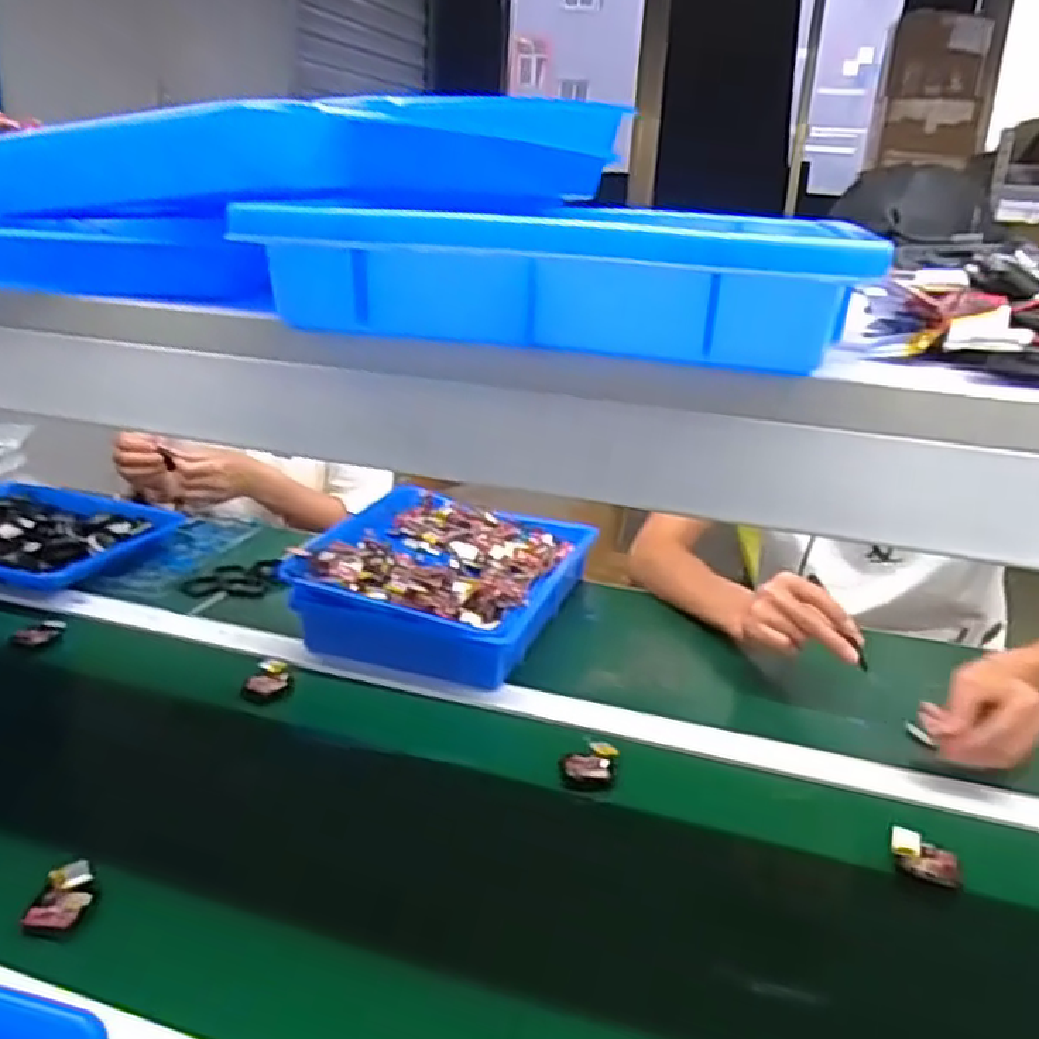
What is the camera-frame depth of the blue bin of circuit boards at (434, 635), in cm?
104.4
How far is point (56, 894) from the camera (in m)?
0.606
